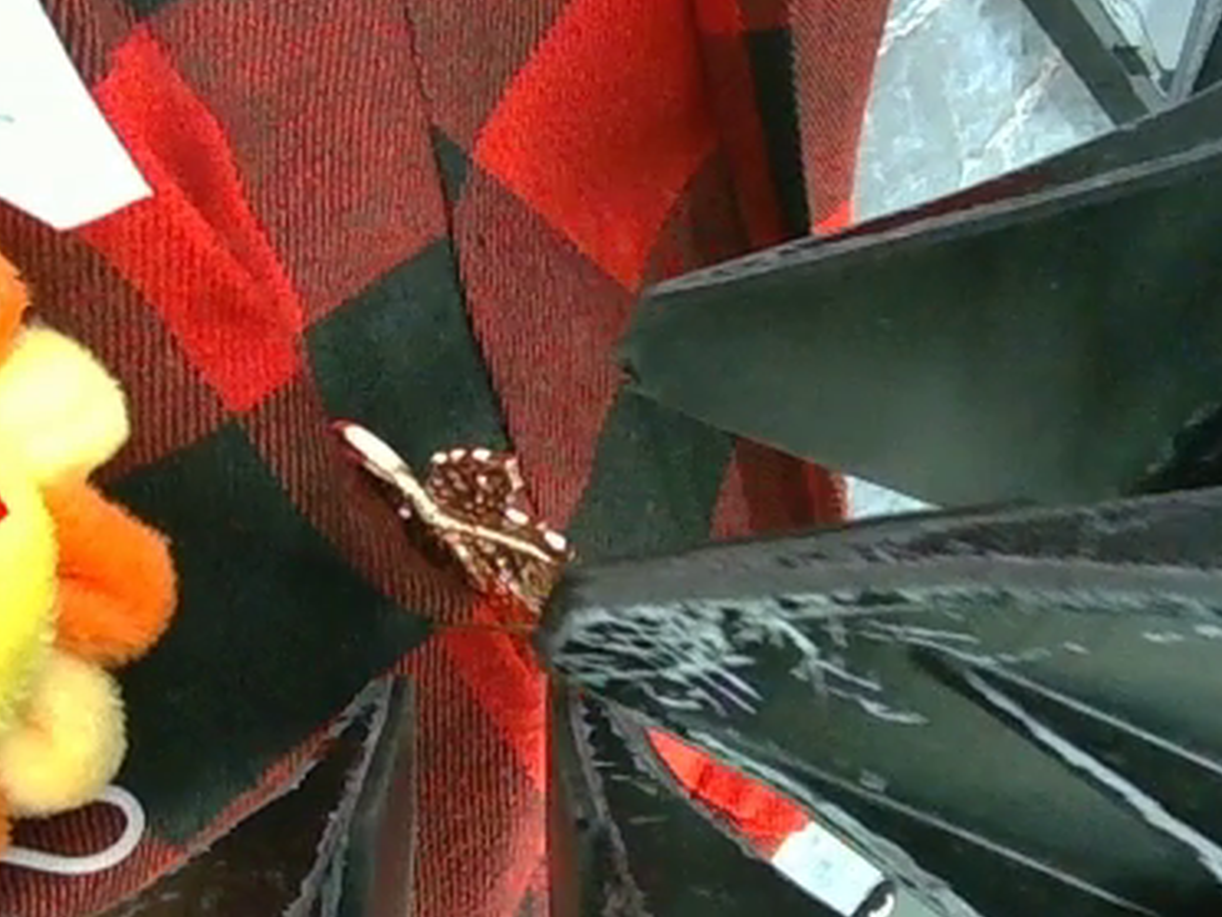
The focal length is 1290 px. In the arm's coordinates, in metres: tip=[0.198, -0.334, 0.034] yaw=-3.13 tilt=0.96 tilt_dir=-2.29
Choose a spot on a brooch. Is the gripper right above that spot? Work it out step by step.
Brooch: at (481, 520)
Where the gripper would land: (394, 679)
Offset right in the image ≈ 0.012 m
Offset up in the image ≈ 0.019 m
Image right, in the arm's axes = (cos(yaw), sin(yaw)) = (cos(-3.13), sin(-3.13)) = (-1.000, -0.012)
Image up, in the arm's axes = (-sin(yaw), cos(yaw)) = (0.012, -1.000)
Move = offset right * image right + offset up * image up = 0.012 * (-1.000, -0.012) + 0.019 * (0.012, -1.000) = (-0.012, -0.019) m
Target = tip + move = (0.198, -0.334) + (-0.012, -0.019) = (0.186, -0.353) m
Distance to move = sqrt((-0.012)^2 + (-0.019)^2) = 0.022 m
Lined up (within 0.02 m)? 0.022 >= 0.02, so no
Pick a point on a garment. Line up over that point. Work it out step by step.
Garment: at (241, 116)
Where the gripper would land: (394, 679)
Offset right in the image ≈ -0.017 m
Offset up in the image ≈ 0.065 m
Image right, in the arm's axes = (cos(yaw), sin(yaw)) = (cos(-3.13), sin(-3.13)) = (-1.000, -0.012)
Image up, in the arm's axes = (-sin(yaw), cos(yaw)) = (0.012, -1.000)
Move = offset right * image right + offset up * image up = -0.017 * (-1.000, -0.012) + 0.065 * (0.012, -1.000) = (0.018, -0.065) m
Target = tip + move = (0.198, -0.334) + (0.018, -0.065) = (0.216, -0.399) m
Distance to move = sqrt(0.018^2 + (-0.065)^2) = 0.067 m
Lined up to begin with (within 0.02 m)? 0.067 >= 0.02, so no
